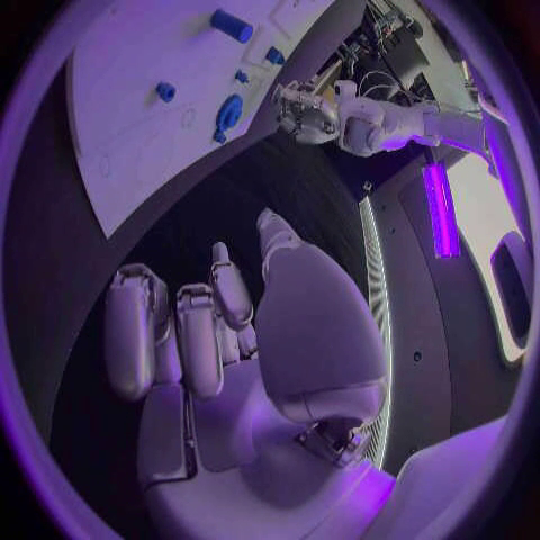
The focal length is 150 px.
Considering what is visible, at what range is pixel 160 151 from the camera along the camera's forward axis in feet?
0.467

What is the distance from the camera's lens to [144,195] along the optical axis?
163mm

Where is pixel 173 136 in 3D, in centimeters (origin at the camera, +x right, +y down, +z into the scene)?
(-11.9, -14.0, 14.7)

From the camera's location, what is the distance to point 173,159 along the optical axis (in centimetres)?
18.0

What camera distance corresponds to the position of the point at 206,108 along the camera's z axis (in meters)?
0.161

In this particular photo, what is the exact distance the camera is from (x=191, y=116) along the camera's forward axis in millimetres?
148

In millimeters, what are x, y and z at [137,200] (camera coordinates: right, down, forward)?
(-172, -76, 154)

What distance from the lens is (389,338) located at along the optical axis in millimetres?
1090

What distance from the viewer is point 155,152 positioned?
13.6 centimetres

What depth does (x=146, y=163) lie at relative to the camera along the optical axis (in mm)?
133

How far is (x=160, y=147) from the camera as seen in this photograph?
138 millimetres
